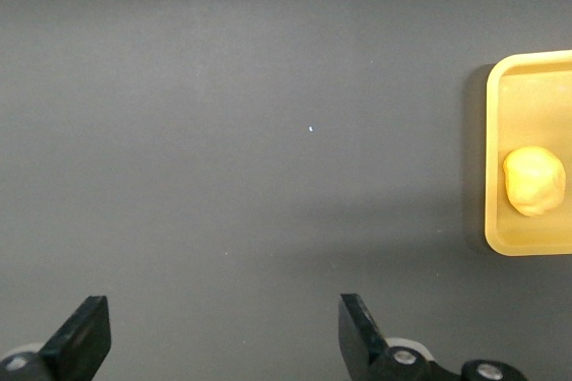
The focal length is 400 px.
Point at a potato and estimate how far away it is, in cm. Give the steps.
Location: (535, 180)
Endpoints: (532, 147), (537, 216)
Size in pixels = √((537 − 532)² + (216 − 147)²) = 69 px
Actual size ≈ 8.7 cm
Distance from the camera = focal length × actual size / size in pixels = 400 × 8.7 / 69 = 50.4 cm
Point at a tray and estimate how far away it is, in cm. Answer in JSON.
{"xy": [531, 86], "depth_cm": 51.4}
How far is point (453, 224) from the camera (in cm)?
55.0
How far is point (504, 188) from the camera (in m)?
0.532
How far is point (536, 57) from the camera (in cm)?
48.2
